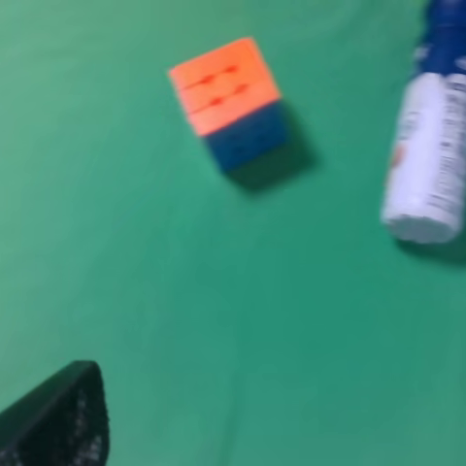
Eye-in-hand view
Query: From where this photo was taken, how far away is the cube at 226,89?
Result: Roughly 0.373 m.
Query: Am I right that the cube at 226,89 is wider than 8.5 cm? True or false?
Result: False
